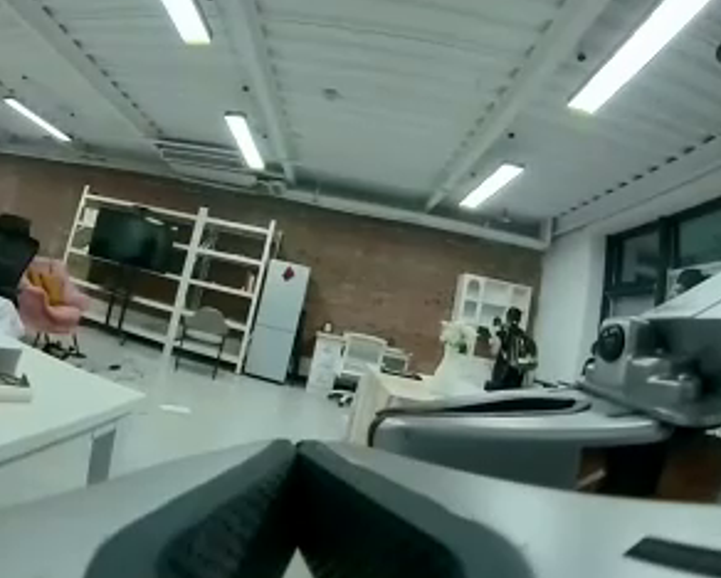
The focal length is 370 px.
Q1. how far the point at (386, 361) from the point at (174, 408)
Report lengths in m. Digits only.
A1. 2.568

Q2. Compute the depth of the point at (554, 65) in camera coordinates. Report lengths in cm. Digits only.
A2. 199.3

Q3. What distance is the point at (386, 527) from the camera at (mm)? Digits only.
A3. 73

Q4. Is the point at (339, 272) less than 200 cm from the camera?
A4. No.

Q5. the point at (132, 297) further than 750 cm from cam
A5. No.

